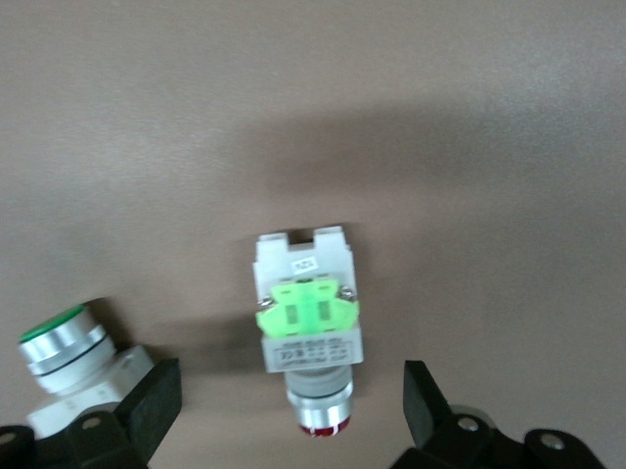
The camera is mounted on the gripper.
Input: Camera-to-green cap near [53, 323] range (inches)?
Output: 5.8
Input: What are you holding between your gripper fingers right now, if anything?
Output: There is nothing held between my gripper fingers.
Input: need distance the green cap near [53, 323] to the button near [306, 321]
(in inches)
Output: 3.9
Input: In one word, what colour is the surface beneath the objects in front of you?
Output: Taupe
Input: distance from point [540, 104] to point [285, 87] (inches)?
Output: 4.0
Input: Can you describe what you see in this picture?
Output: Two push-button switches, one with a red end and a bright green part on its body and the other with a green top, lie on a plain brownish-grey surface, with black gripper fingers at the bottom of the view.
